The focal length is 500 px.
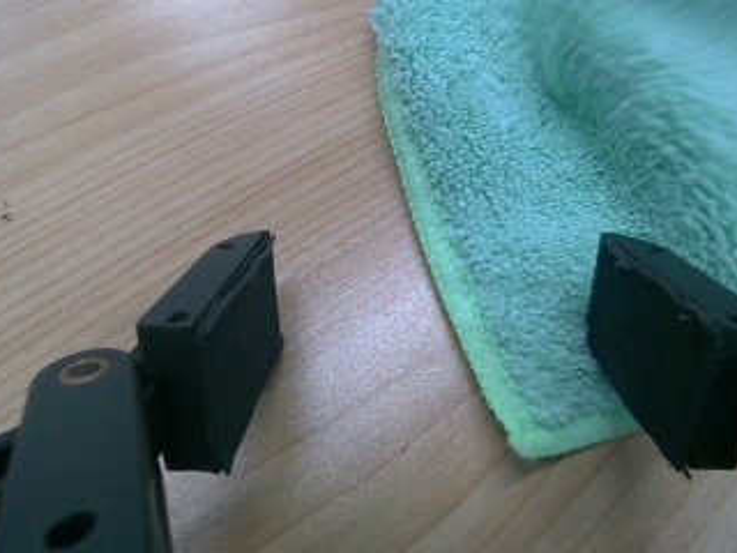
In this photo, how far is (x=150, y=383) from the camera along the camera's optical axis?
2.70 inches

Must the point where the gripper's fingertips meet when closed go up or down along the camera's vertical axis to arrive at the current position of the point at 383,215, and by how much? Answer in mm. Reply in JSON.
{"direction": "up", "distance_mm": 21}

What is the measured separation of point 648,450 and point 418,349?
0.049m

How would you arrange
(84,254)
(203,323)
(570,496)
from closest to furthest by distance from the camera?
1. (203,323)
2. (570,496)
3. (84,254)

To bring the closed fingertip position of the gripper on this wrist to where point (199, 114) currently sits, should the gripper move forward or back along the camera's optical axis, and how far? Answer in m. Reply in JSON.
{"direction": "forward", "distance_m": 0.020}

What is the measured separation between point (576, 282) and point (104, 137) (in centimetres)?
11.8

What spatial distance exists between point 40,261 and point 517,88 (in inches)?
4.63

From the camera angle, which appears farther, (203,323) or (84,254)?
(84,254)

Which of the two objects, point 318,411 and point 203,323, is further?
point 318,411

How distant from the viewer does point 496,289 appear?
0.098 m

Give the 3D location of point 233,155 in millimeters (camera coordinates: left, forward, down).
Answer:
(33, 126, -30)

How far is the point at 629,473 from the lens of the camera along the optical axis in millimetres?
92

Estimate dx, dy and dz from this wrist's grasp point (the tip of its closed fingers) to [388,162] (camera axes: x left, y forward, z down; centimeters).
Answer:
(1.3, 0.6, -3.3)

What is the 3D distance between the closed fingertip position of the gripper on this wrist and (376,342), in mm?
19

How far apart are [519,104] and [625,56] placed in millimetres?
30

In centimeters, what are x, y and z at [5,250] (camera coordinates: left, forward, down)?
(8.2, 11.7, -0.6)

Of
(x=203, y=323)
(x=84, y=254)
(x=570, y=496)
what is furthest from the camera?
(x=84, y=254)

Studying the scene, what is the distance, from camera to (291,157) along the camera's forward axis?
12.5 centimetres

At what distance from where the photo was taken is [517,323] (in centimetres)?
9.5

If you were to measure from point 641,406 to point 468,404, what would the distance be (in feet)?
0.107

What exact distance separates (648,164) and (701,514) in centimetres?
7.1

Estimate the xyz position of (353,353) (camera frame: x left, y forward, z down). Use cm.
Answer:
(0.3, 10.5, 1.6)

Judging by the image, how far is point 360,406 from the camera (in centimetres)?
10.0

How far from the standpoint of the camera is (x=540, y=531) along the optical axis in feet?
0.293

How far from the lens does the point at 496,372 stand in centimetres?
9.2

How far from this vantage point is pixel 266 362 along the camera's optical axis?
9.2cm

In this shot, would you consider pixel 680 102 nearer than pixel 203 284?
No
